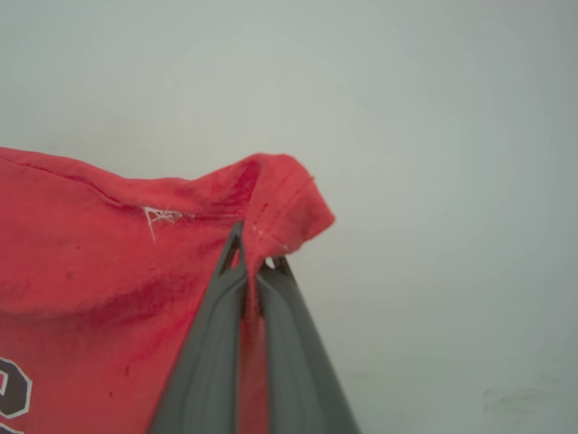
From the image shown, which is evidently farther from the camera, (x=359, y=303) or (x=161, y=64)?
(x=359, y=303)

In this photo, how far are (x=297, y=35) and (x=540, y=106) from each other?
0.840 feet

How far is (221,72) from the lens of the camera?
1.093 feet

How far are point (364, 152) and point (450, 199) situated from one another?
0.105 meters

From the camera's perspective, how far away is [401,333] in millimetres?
412

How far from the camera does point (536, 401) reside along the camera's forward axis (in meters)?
0.414

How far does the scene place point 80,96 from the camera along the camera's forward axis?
36.5 cm

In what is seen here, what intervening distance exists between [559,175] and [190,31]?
1.393 feet

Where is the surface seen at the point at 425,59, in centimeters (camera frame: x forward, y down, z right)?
(31.6, -16.2, 13.9)

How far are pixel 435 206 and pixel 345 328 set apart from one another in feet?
0.663

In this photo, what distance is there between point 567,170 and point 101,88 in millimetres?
542

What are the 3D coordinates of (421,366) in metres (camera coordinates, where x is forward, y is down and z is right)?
(0.426, 0.205, 0.180)

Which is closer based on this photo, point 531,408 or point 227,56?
point 227,56

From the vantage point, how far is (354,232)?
371 mm

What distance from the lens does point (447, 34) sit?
31.0 centimetres

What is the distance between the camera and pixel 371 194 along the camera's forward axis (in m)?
0.352

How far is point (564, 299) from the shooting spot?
14.15 inches

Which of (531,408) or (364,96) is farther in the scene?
(531,408)

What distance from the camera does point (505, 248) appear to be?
35.0 centimetres

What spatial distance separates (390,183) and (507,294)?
0.191 m

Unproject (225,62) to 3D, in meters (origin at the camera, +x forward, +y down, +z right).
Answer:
(0.331, -0.180, -0.073)
